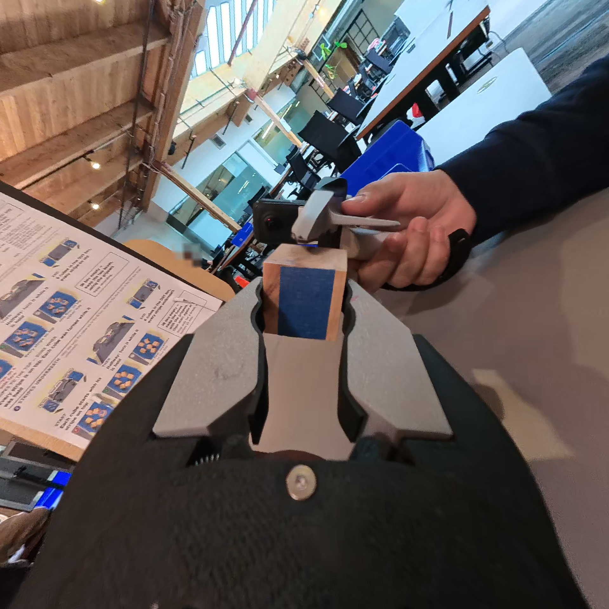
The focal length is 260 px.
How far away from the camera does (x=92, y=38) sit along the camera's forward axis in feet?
9.758

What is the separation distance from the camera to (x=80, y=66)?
2.800m

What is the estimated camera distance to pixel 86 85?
341.9cm

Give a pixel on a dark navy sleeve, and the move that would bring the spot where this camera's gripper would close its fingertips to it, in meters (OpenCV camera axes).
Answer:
[543,147], offset (0.201, -0.117, 0.062)

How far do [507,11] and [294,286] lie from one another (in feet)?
17.542

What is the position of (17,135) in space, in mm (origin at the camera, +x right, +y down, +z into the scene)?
(-3459, -2032, 3080)

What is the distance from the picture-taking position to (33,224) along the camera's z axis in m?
0.436

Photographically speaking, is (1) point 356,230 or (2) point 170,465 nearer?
(2) point 170,465

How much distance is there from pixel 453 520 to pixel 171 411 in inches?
2.58

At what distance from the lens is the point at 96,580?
0.127 ft

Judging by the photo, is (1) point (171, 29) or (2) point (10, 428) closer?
(2) point (10, 428)

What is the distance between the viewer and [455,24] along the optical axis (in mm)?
1396

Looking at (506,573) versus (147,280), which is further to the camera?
(147,280)

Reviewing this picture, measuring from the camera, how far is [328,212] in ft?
0.504

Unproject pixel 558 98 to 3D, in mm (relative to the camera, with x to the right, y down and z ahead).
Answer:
(220, -178, 221)

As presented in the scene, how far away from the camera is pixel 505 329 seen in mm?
204

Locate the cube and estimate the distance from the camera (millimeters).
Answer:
[305,303], 124 millimeters

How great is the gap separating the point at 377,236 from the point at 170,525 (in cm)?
20.7

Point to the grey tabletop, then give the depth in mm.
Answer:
(526, 362), 180 mm

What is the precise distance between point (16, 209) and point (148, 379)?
23.89 inches
